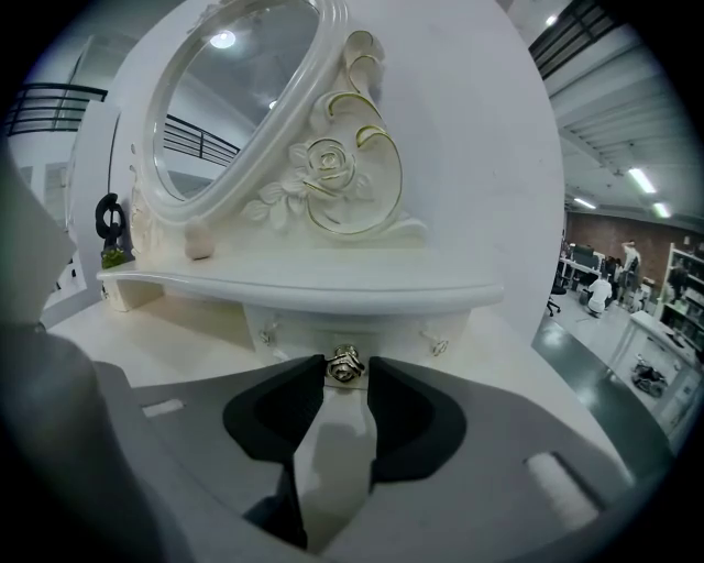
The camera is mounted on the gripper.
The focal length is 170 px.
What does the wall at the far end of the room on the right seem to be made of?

It seems to be made of reddish-brown brick.

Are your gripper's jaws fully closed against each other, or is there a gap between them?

Partly open, with a gap

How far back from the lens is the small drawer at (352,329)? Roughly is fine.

105 millimeters or so.

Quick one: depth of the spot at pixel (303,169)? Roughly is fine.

175 millimeters or so.

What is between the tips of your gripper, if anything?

A metal rose-shaped knob

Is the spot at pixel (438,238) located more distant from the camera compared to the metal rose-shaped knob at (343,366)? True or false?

true

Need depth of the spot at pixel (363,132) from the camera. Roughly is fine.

Roughly 156 millimeters from the viewpoint.

